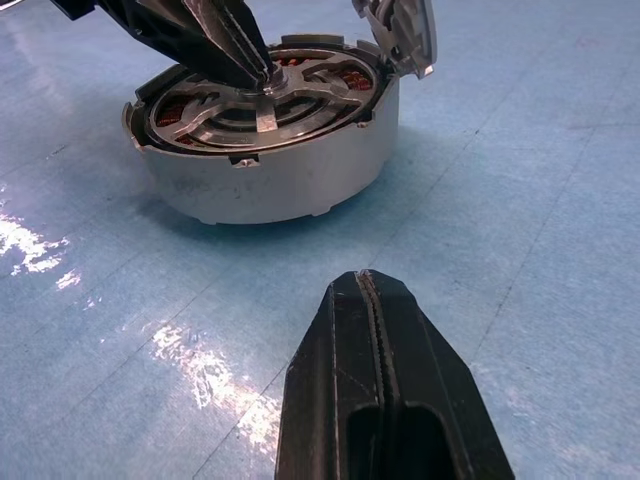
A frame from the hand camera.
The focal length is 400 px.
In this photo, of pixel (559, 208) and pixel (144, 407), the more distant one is pixel (559, 208).
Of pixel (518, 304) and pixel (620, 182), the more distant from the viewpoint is pixel (620, 182).
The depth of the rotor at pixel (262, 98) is 134 mm.
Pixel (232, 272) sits 124 mm from the camera.
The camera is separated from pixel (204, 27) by 110 mm.
